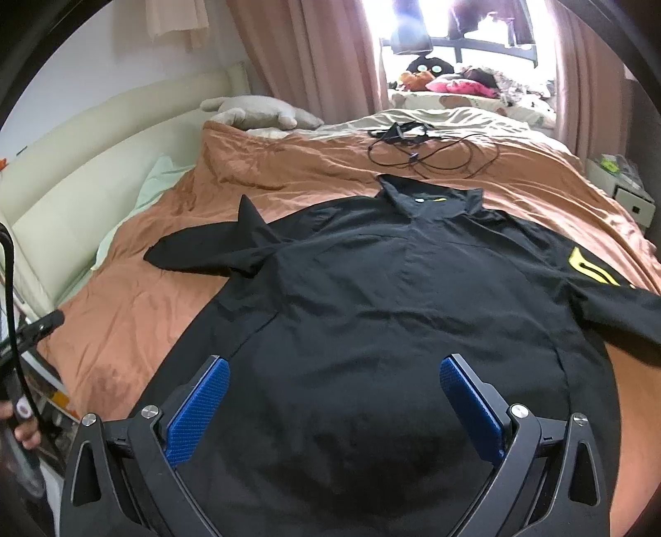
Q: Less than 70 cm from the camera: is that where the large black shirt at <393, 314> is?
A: yes
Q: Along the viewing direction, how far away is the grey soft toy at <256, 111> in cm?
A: 88.3 cm
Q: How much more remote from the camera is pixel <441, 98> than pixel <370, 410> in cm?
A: 89.9 cm
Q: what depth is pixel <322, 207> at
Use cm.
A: 53.9 cm
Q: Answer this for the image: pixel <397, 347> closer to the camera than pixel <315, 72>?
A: yes
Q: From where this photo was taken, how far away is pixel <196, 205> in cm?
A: 80.7 cm
